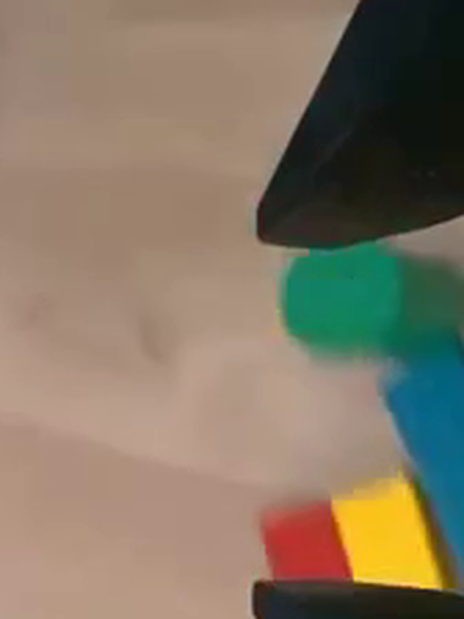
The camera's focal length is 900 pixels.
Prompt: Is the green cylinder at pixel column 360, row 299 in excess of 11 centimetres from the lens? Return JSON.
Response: {"result": true}

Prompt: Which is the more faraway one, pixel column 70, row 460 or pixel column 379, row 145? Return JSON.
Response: {"result": "pixel column 70, row 460"}

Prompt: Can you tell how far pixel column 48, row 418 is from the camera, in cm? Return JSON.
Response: {"result_cm": 32.4}

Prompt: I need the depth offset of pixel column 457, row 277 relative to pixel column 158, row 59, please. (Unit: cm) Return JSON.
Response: {"result_cm": -5.7}

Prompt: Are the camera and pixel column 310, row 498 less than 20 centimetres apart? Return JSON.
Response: {"result": false}

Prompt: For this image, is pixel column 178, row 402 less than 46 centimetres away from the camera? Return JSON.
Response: {"result": true}

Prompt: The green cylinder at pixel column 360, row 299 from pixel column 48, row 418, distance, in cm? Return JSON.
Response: {"result_cm": 15.4}

